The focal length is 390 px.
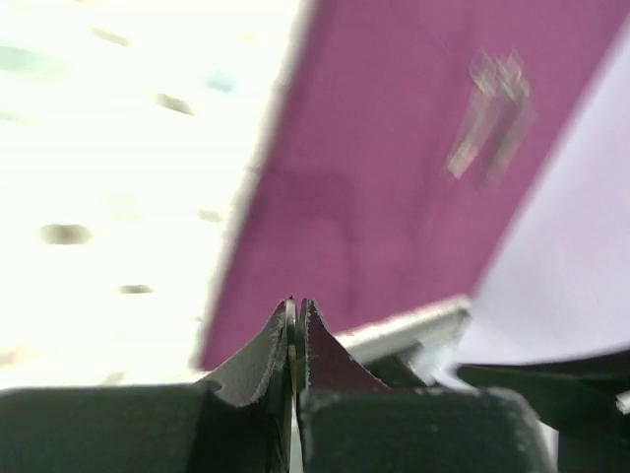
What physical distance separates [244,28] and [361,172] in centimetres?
15.6

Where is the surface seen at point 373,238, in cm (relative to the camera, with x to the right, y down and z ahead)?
(5.4, -0.1, 39.8)

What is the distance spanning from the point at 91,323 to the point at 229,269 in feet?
0.313

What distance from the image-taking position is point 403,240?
446 millimetres

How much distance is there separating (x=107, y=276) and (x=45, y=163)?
7.6 centimetres

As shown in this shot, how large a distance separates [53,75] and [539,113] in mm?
566

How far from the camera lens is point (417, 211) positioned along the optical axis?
434mm

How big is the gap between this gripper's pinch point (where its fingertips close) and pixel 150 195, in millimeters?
126

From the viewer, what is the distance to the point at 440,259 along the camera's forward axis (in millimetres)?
549

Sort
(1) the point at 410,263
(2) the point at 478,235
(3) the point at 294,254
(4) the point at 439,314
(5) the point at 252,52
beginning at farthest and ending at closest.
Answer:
(4) the point at 439,314 → (2) the point at 478,235 → (1) the point at 410,263 → (3) the point at 294,254 → (5) the point at 252,52

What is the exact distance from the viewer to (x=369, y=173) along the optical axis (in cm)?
34.0

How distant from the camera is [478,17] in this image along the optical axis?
1.095 ft

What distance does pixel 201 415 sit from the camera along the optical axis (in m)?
0.033

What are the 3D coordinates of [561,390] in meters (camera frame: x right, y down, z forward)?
(0.148, 0.093, 0.234)

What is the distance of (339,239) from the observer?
35.9cm

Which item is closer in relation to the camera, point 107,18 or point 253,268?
point 107,18

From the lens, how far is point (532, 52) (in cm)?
42.8

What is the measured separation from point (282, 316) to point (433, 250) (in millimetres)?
428

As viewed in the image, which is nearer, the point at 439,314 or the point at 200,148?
the point at 200,148

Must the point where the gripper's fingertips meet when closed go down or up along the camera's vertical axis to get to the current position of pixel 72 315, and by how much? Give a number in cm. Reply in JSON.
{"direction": "down", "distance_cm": 2.1}

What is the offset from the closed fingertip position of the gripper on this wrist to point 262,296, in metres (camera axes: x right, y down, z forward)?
(-0.042, 0.023, 0.178)

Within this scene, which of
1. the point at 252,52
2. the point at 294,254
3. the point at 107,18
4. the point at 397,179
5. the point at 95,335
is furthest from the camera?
the point at 397,179

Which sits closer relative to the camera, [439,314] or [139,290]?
[139,290]

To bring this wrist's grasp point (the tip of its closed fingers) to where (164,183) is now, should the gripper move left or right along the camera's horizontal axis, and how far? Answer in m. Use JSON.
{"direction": "left", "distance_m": 0.083}

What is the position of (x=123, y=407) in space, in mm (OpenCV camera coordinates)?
(-17, 14, 32)

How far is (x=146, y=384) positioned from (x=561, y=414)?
0.293 metres

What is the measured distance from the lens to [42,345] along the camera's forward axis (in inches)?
8.75
